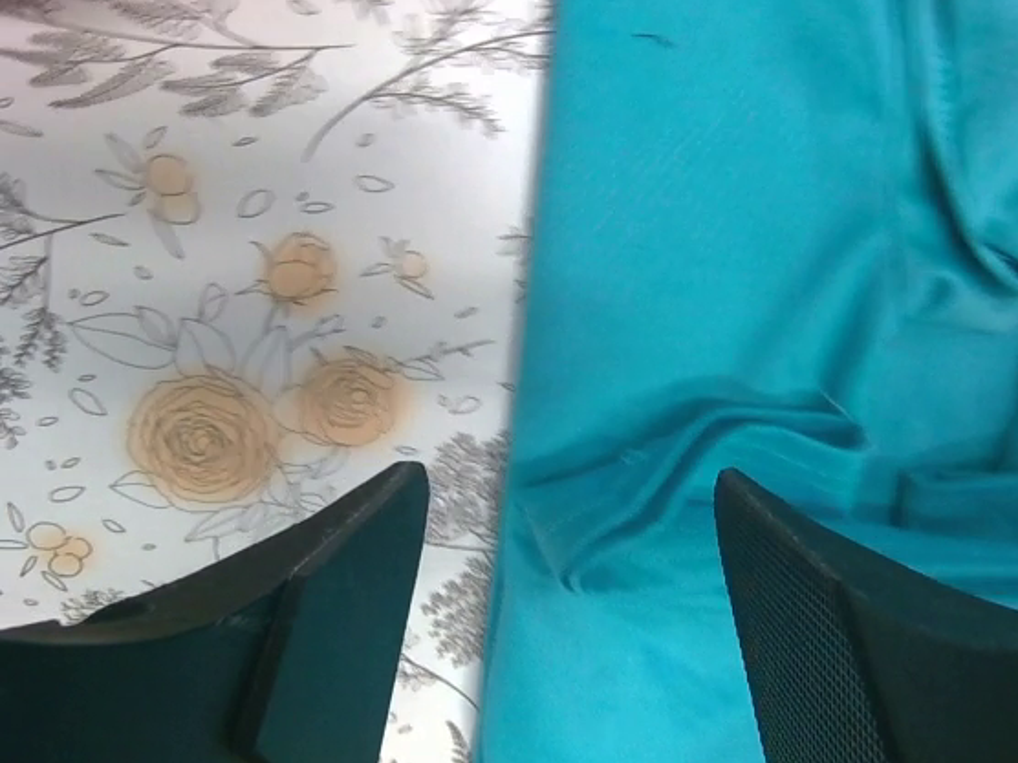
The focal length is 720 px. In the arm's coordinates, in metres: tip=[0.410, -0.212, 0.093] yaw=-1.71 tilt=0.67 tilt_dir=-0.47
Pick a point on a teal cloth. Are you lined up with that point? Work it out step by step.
Teal cloth: at (852, 260)
Spot straight below the gripper: (510, 403)
Offset right in the picture ≈ 0.102 m
Offset up in the picture ≈ 0.041 m
Picture right, in the arm's axes = (cos(yaw), sin(yaw)) = (cos(-1.71), sin(-1.71)) = (-0.139, -0.990)
Picture up, in the arm's axes = (-sin(yaw), cos(yaw)) = (0.990, -0.139)
Move = offset right × picture right + offset up × picture up = 0.102 × (-0.139, -0.990) + 0.041 × (0.990, -0.139) = (0.026, -0.107) m
New position = tip + move = (0.410, -0.212) + (0.026, -0.107) = (0.436, -0.319) m
Distance to move = √(0.026² + (-0.107)²) = 0.110 m
Lined up (within 0.02 m)? 0.110 ≥ 0.02, so no
